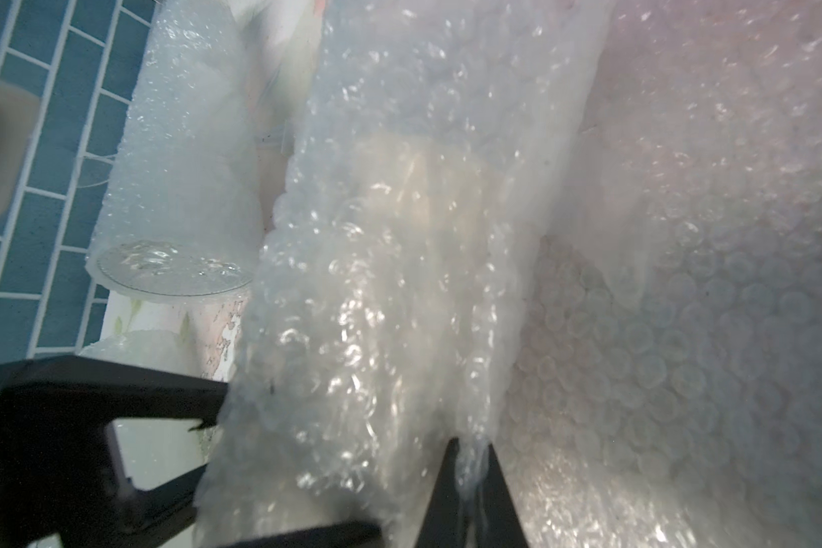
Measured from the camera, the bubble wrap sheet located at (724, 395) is 4.4 inches away.
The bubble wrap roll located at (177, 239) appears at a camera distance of 8.2 inches.
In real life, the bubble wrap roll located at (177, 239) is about 9.2 inches long.
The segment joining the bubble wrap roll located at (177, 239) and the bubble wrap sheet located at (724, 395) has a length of 11.1 inches.
